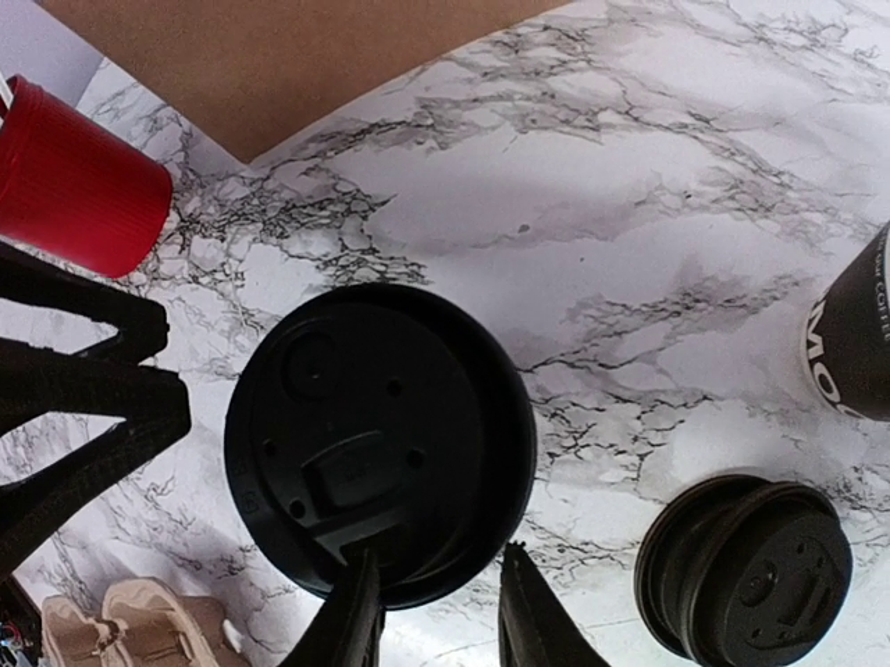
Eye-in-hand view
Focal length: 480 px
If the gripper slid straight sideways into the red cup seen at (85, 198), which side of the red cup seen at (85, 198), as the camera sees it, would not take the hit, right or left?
Left

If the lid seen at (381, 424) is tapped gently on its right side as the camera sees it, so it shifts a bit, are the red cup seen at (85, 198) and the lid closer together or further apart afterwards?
Closer together

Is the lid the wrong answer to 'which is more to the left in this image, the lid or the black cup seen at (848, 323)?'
No

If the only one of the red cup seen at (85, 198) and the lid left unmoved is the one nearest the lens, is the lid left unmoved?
Yes

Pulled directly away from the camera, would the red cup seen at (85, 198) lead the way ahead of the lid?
Yes

